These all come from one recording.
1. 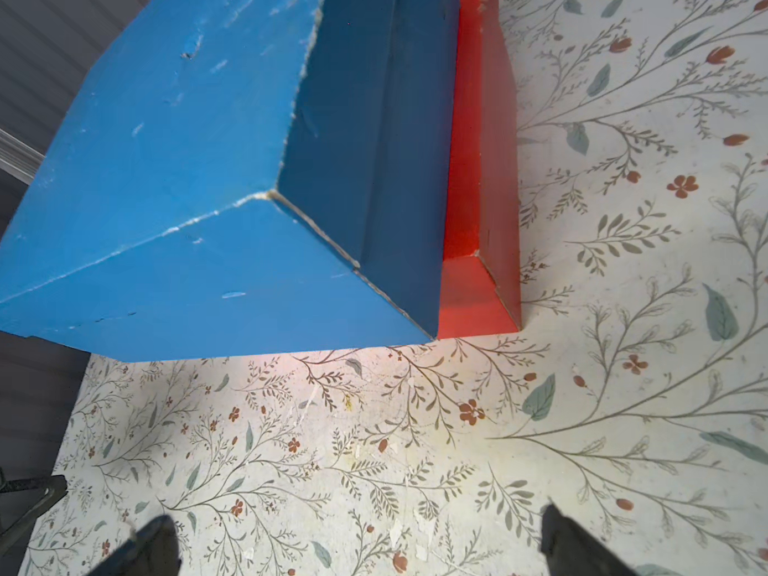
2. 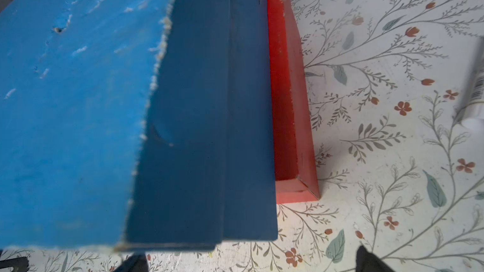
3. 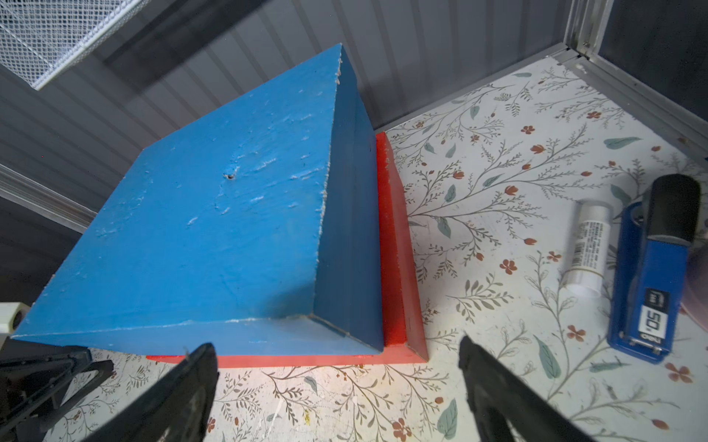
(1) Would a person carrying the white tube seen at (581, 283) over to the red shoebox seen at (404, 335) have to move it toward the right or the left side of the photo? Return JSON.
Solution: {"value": "left"}
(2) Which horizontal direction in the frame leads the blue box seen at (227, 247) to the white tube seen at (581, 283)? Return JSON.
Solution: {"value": "right"}
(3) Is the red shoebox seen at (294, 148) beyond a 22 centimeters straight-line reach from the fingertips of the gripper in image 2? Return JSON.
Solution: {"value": false}
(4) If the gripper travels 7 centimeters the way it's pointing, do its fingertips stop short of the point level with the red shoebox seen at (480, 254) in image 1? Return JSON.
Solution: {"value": true}
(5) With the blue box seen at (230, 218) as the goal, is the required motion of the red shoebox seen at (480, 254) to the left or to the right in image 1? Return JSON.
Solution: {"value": "left"}
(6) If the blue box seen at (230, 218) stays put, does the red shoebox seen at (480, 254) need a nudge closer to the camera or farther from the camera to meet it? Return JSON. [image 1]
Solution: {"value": "closer"}
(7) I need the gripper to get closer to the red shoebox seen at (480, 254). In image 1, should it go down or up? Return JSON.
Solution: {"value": "up"}
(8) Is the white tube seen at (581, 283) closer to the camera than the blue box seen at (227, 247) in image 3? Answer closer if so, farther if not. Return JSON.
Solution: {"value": "farther"}
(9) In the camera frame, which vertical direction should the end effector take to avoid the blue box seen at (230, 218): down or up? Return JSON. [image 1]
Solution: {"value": "down"}
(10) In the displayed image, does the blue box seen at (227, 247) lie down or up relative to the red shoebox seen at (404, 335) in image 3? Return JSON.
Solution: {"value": "up"}
